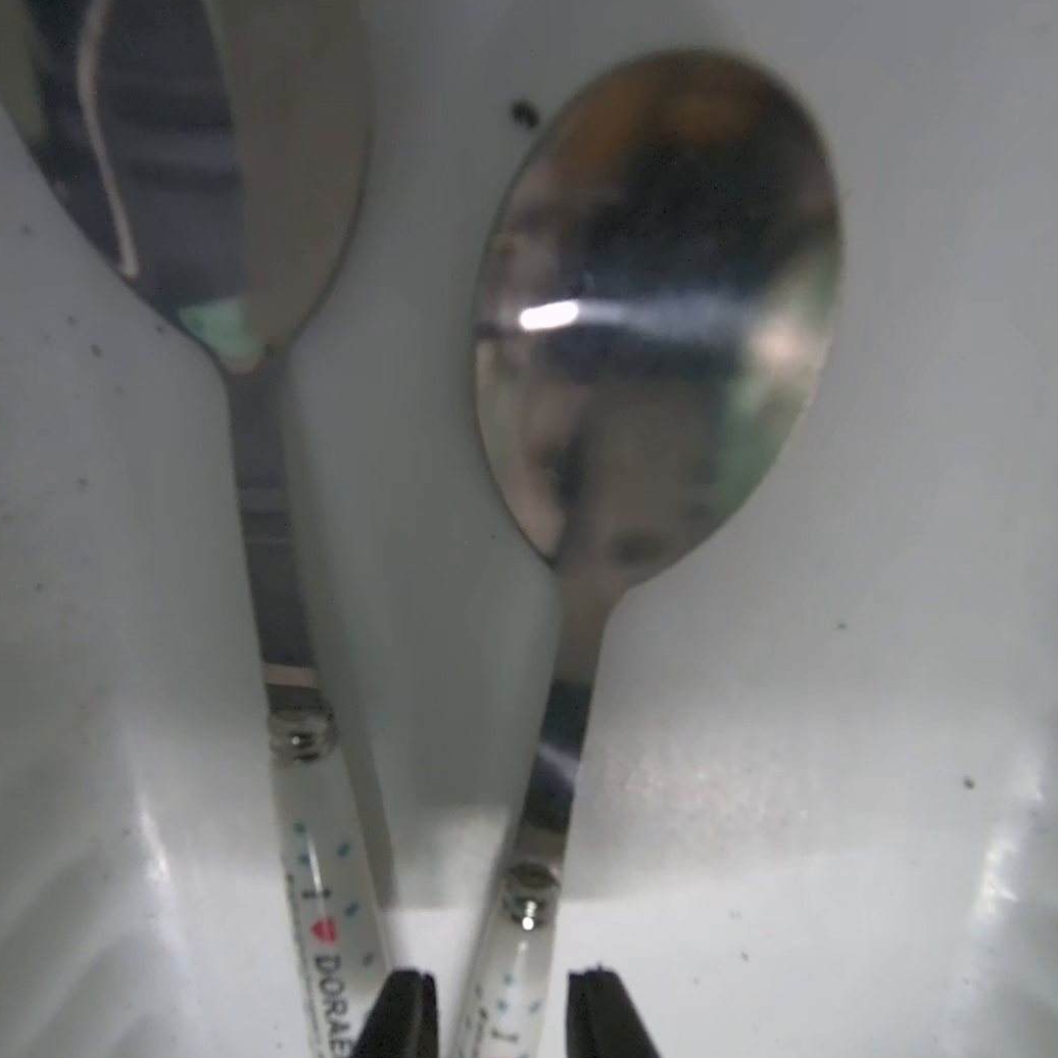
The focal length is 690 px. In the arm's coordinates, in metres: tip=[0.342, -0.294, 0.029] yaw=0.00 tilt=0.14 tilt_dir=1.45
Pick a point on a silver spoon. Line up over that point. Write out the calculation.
Silver spoon: at (660, 276)
Going straight down, the gripper lands at: (500, 930)
Error right in the image ≈ 0.017 m
Error up in the image ≈ 0.087 m
Image right, in the arm's axes = (cos(yaw), sin(yaw)) = (cos(0.00), sin(0.00)) = (1.000, 0.000)
Image up, in the arm's axes = (-sin(yaw), cos(yaw)) = (0.000, 1.000)
Move = error right × image right + error up × image up = 0.017 × (1.000, 0.000) + 0.087 × (0.000, 1.000) = (0.017, 0.087) m
Goal = tip + move = (0.342, -0.294) + (0.017, 0.087) = (0.359, -0.207) m
Length of the move = √(0.017² + 0.087²) = 0.089 m
Lined up already (within 0.02 m)? 0.089 ≥ 0.02, so no
